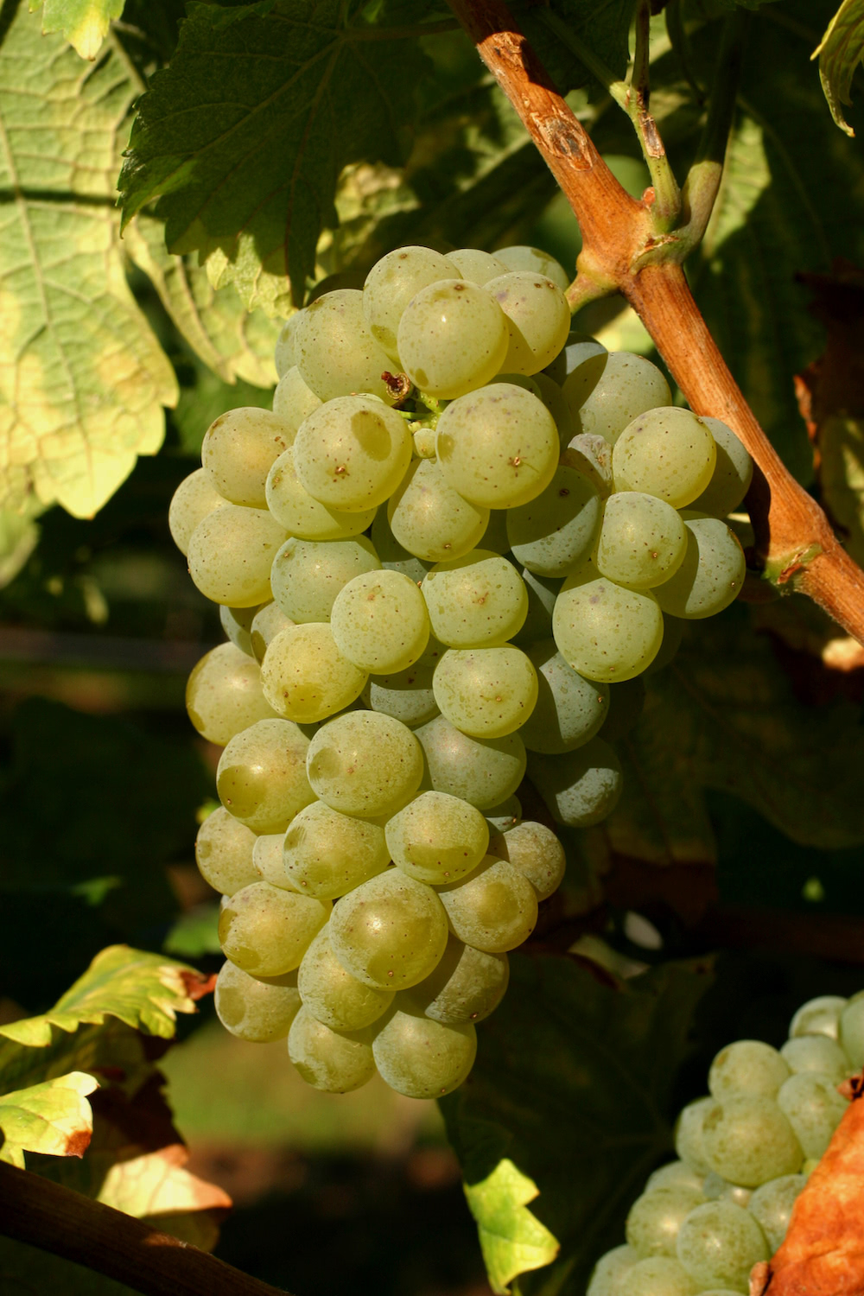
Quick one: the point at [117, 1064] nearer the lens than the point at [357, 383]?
No

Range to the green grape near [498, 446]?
21.8 centimeters

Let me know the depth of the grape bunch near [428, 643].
23.7 centimeters

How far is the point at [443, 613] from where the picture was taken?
23.0 centimeters

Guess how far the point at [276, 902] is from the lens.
24.3 centimeters

